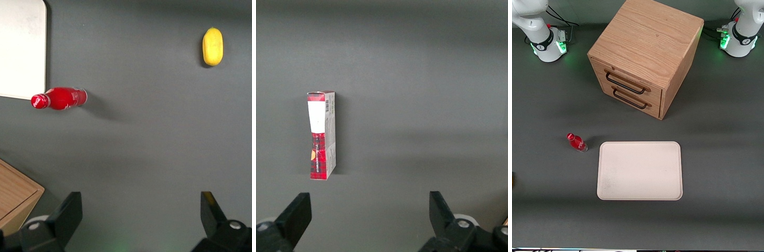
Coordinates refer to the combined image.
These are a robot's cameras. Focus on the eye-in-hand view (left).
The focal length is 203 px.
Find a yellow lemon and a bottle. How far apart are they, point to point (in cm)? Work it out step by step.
Yellow lemon: at (212, 47), depth ≈ 46.7 cm
Bottle: at (60, 98), depth ≈ 42.7 cm
Gap in the image plane ≈ 35.8 cm
Depth gap = 46.7 − 42.7 = 4.0 cm
Distance = √(gap in the image plane² + depth gap²) = √(35.8² + 4.0²) = 36.0 cm
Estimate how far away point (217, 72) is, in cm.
52.7
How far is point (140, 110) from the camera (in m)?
0.555
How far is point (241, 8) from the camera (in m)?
0.494
